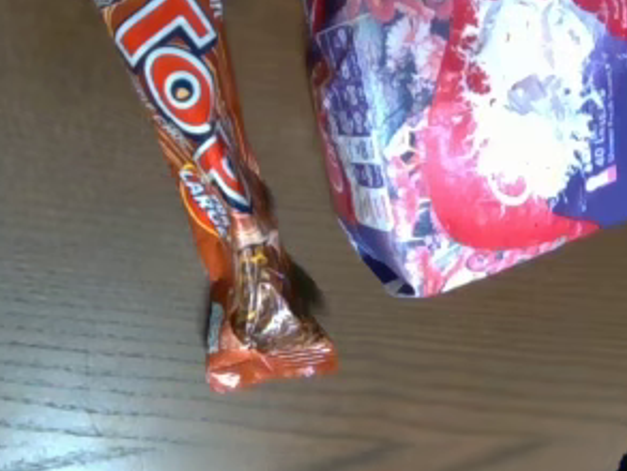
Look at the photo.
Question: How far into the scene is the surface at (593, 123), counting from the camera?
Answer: About 25.8 centimeters

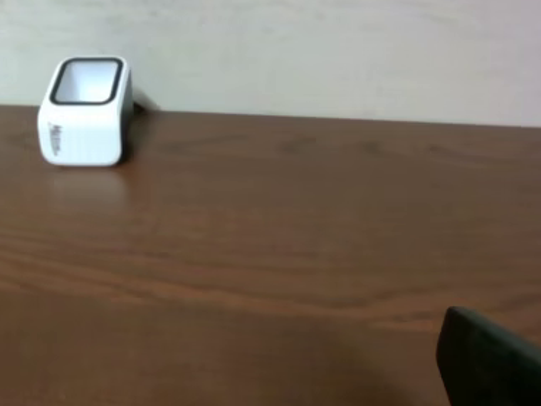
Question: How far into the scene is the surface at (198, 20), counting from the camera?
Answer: About 53.3 centimeters

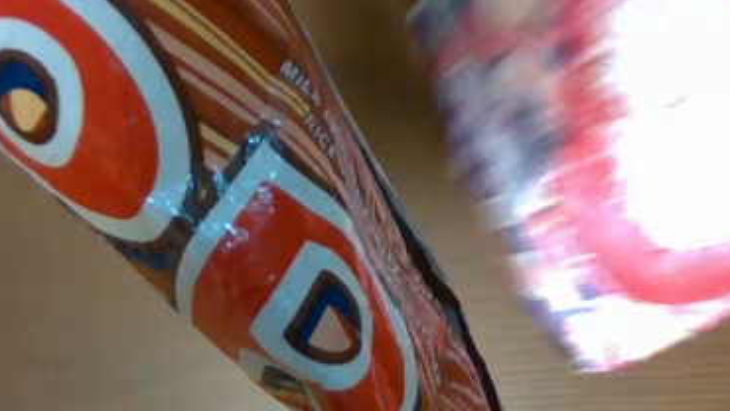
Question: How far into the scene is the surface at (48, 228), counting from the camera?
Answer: About 24.0 centimeters

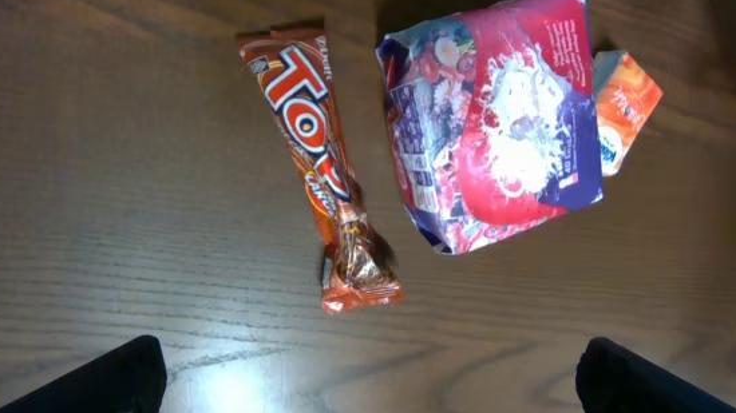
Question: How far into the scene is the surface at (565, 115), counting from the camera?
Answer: About 24.9 centimeters

